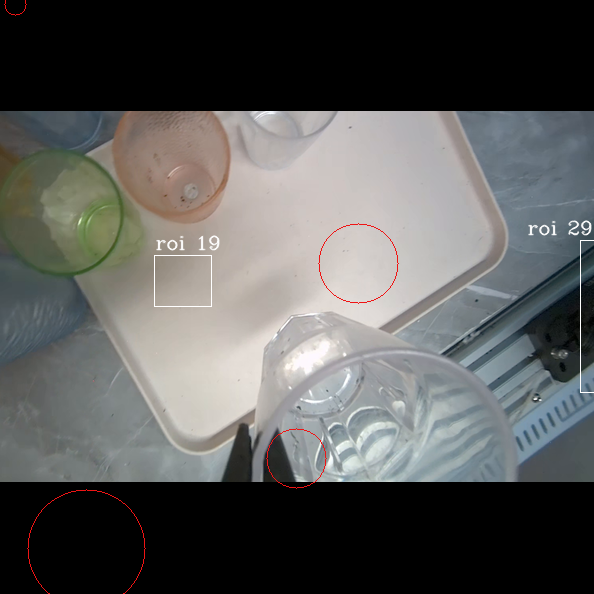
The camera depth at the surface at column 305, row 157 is 26 cm.
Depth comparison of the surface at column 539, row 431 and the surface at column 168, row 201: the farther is the surface at column 539, row 431.
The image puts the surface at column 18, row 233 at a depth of 14 cm.
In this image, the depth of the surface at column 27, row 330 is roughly 15 cm.
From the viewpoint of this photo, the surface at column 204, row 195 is 23 cm away.
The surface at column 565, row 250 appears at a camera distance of 34 cm.
